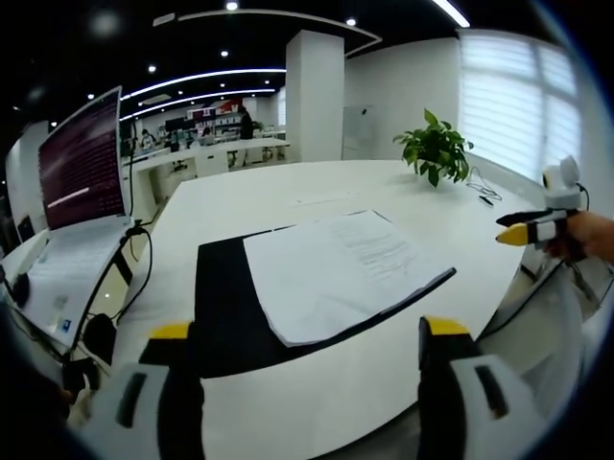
The distance between the lens and the point at x=237, y=78 is 472.0 centimeters.
The point at x=291, y=160 is at a depth of 310.5 centimeters.
The point at x=201, y=238 sits 45.5 centimeters from the camera.
In the comparison between the point at x=283, y=322 and the point at x=242, y=262, the closer to the camera is the point at x=283, y=322.
The range from the camera to the point at x=244, y=125 is 390.6 centimeters.
The point at x=432, y=265 is at a depth of 34.2 centimeters.
The distance from the point at x=432, y=265 to the point at x=291, y=160 is 305.3 centimeters.
In the real scene, the point at x=237, y=78 and the point at x=244, y=125 are separated by 269.0 centimeters, point to point.
